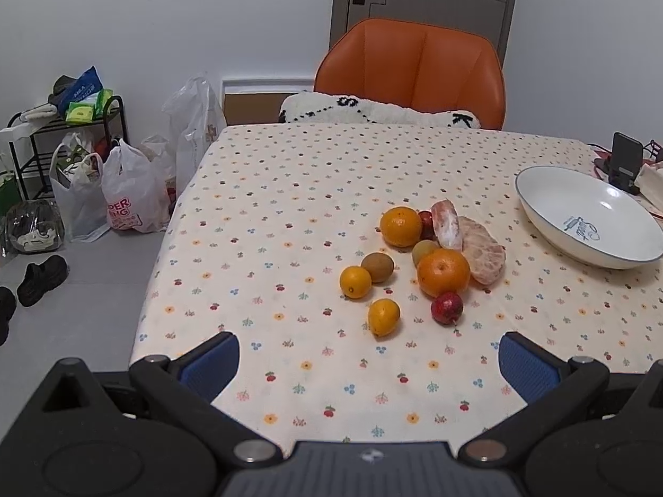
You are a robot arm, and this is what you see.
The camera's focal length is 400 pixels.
Prompt: Which way would a fan aimed from the small orange fruit at column 355, row 281 at the peeled citrus segment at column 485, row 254 push the air, left or right as seen by the camera?
Response: Right.

Prompt: If the image were flipped left-to-right, on which side of the small orange fruit at column 355, row 281 would the peeled citrus segment be, left or right?
Response: Left.

Prompt: Does the small red fruit at column 447, row 307 lie within pixel columns width / 2 to width?
Response: Yes.

